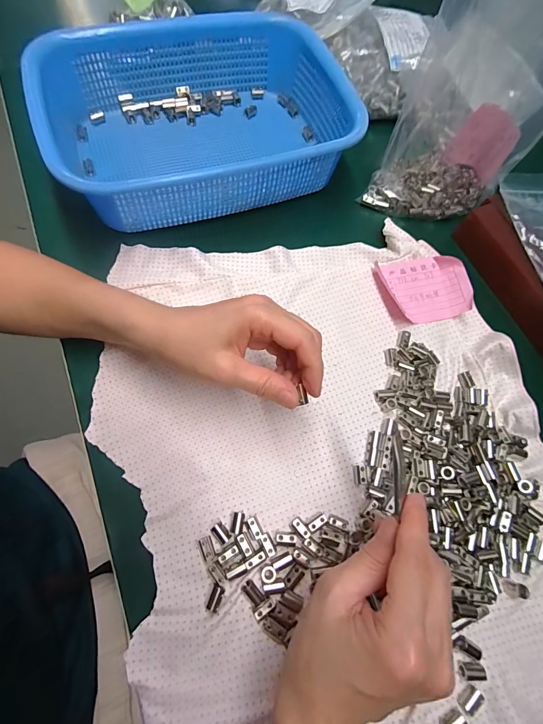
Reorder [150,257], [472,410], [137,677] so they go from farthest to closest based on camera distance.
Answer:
[150,257] → [472,410] → [137,677]

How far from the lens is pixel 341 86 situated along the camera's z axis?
0.33 meters

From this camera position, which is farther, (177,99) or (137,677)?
(177,99)

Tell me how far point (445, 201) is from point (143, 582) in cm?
45.2

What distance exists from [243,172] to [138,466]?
255mm

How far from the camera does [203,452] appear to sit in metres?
0.27

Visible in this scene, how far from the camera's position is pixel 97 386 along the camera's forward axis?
0.910 ft

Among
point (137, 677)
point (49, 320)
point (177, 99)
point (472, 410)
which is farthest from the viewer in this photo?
point (177, 99)

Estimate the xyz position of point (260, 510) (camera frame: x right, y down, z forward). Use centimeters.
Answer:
(-0.8, 11.2, 25.9)

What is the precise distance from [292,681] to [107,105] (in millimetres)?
517

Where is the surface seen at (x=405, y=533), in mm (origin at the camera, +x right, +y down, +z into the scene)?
(70, 90, 181)

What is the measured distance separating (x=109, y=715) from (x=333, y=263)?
480mm

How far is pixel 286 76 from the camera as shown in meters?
0.41

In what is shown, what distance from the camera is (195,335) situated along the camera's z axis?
0.686ft

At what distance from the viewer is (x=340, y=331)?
322 millimetres

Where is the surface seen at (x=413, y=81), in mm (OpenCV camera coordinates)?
(165, -326, 400)

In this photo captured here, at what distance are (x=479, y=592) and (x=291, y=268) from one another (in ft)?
0.97

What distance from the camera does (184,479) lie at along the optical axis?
0.852 feet

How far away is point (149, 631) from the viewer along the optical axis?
22.4 centimetres

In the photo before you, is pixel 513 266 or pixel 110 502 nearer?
pixel 110 502

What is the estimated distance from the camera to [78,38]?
1.056ft

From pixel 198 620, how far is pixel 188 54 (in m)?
0.53

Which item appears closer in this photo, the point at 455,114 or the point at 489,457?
the point at 489,457
